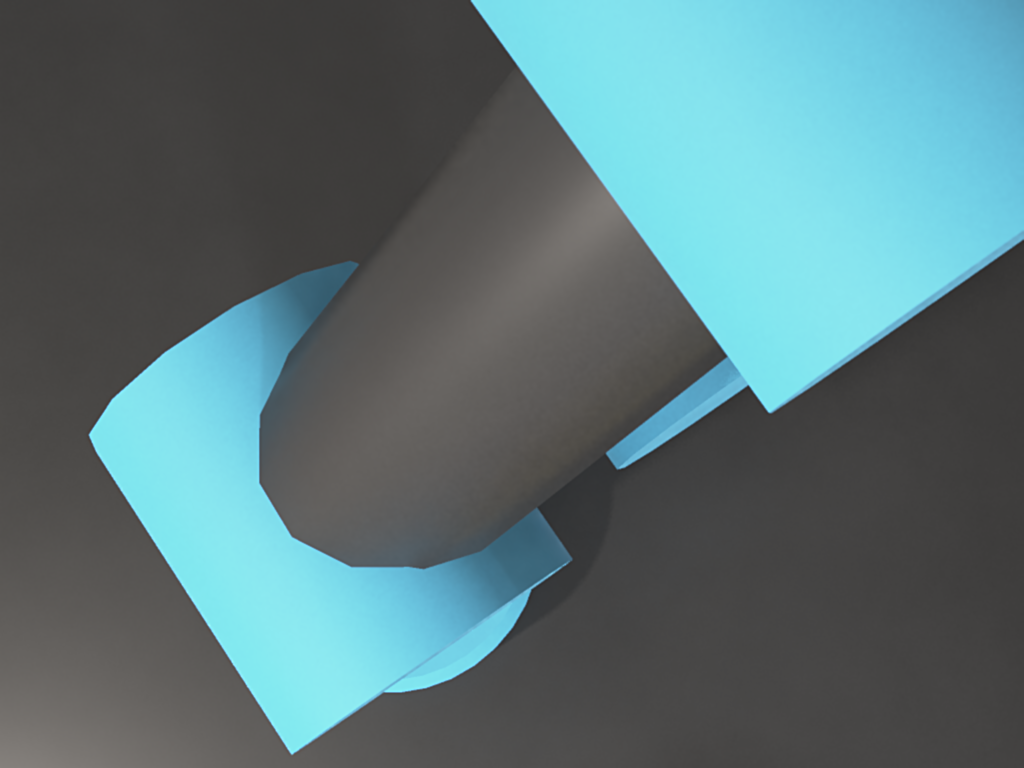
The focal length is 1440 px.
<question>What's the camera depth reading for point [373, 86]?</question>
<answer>0.527 m.</answer>
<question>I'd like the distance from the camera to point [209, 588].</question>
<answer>0.299 m.</answer>
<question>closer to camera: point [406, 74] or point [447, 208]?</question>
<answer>Point [447, 208].</answer>
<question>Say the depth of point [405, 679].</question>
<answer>0.459 m.</answer>
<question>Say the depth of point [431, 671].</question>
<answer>0.459 m.</answer>
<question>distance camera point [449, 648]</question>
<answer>0.460 m.</answer>
